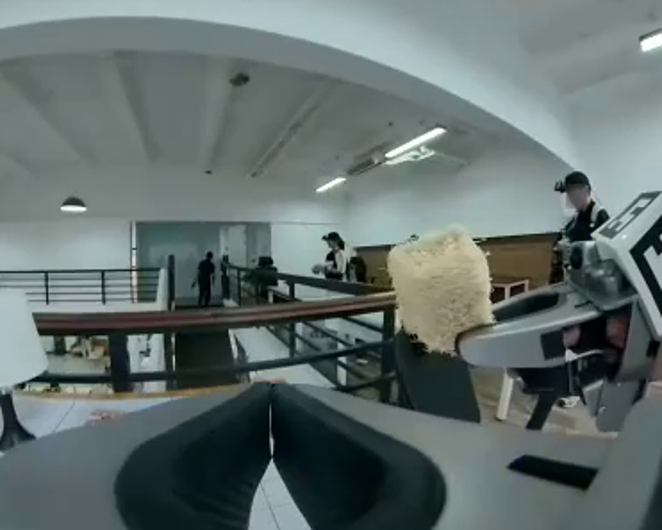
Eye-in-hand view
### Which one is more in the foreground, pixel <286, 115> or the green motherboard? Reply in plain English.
I can't see the green motherboard here.

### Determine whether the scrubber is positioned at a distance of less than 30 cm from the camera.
yes

